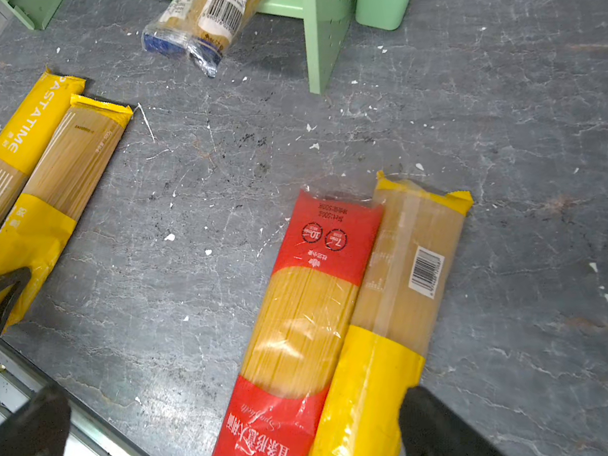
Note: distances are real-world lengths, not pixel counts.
Query: How long would a straight line from the point at (189, 305) to the point at (48, 101) be?
Result: 34.2 cm
Query: I'd like the distance from the camera to the point at (222, 355).
Result: 35.0 cm
Query: need distance the point at (564, 134) to the point at (346, 321)
Result: 28.1 cm
